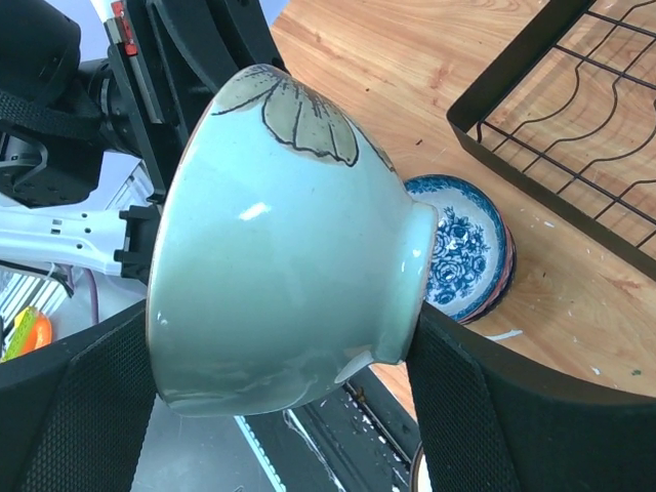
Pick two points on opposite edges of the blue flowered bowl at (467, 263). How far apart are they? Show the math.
True span ≈ 10.5 cm
Edge pixels: (449, 176), (474, 312)
Span in the image = √((474 − 449)² + (312 − 176)²) = 138 px
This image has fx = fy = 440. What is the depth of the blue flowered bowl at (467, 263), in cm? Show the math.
Depth = focal length × true span / span in the image = 440 × 10.5 / 138 = 33.5 cm
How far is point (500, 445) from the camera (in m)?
0.075
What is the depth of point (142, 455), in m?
0.575
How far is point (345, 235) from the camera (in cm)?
10.8
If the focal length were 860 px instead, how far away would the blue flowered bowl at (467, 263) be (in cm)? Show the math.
Depth = focal length × true span / span in the image = 860 × 10.5 / 138 = 65.4 cm
